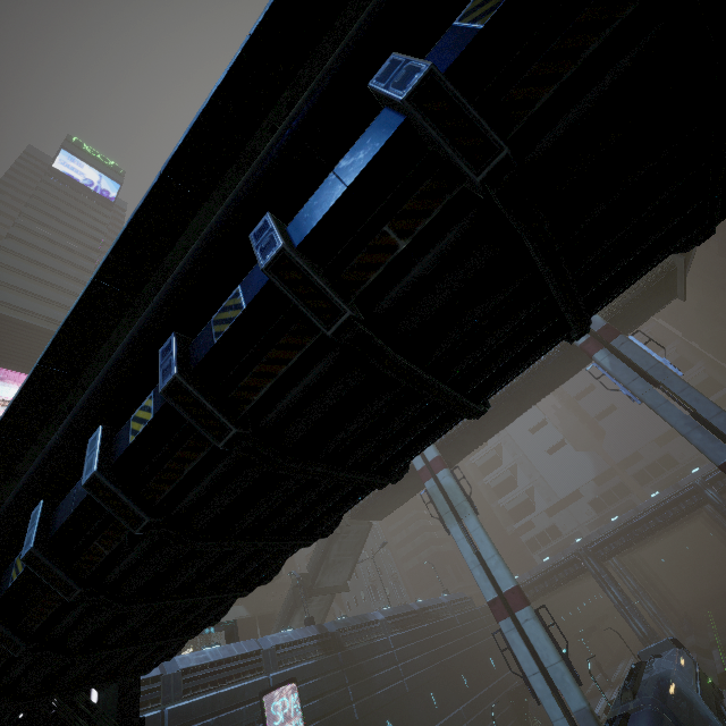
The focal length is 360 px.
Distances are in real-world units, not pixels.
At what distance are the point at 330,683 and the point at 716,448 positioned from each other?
25914mm

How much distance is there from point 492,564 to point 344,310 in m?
24.6

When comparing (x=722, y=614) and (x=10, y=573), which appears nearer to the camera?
(x=10, y=573)

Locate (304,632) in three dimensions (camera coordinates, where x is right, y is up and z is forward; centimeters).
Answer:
(-407, -1878, 2530)

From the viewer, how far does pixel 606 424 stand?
77.5 m

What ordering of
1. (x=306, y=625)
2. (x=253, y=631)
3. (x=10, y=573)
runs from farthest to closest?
1. (x=253, y=631)
2. (x=306, y=625)
3. (x=10, y=573)

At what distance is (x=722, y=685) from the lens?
94.7 ft

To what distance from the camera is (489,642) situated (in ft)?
128

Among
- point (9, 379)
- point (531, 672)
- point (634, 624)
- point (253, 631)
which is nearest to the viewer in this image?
point (531, 672)

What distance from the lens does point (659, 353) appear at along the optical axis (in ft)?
249

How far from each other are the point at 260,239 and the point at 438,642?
4107 cm

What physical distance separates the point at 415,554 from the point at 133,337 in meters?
84.7

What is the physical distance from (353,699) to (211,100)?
104ft

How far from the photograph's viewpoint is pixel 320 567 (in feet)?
105

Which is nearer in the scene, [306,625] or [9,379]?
[306,625]

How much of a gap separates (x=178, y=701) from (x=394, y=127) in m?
25.4

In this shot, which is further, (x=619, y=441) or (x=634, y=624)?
(x=619, y=441)

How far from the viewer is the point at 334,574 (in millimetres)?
33188

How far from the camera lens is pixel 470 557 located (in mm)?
22953

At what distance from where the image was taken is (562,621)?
2261 inches

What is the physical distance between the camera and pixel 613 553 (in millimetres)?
39312

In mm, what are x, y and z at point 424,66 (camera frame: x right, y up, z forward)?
(353, 1692, 2070)

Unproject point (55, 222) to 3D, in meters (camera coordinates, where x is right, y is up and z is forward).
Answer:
(-40.65, 18.49, 47.91)
